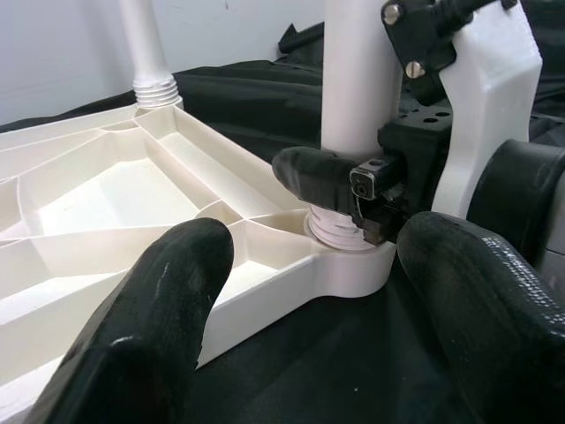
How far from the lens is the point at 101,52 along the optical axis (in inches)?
19.33

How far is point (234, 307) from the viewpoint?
4.98 inches

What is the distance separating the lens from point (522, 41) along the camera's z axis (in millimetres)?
98

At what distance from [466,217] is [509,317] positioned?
49 millimetres

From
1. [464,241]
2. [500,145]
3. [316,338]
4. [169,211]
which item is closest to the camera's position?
[464,241]

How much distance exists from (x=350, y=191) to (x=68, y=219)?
17.9 centimetres

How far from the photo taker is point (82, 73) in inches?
19.14

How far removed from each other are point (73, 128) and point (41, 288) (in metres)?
0.181

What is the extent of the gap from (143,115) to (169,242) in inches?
10.22

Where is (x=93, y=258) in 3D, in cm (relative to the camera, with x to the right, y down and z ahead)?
(-8.6, 1.8, 16.2)

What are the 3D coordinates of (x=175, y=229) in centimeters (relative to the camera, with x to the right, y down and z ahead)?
(-2.6, 0.3, 8.5)

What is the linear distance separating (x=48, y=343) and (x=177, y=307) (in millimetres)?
94

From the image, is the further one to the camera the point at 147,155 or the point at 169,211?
the point at 147,155

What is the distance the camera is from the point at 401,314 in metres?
0.148

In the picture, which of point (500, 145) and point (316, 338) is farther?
point (316, 338)

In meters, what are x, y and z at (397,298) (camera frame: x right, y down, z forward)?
(0.049, 0.035, 0.156)

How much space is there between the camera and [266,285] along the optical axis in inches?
5.21

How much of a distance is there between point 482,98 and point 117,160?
0.260 metres

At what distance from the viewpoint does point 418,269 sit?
88 mm

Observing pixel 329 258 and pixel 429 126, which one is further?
pixel 329 258

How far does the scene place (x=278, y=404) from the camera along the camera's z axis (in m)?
0.121

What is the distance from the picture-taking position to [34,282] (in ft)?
0.532

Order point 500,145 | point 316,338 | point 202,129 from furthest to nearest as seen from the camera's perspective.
point 202,129
point 316,338
point 500,145
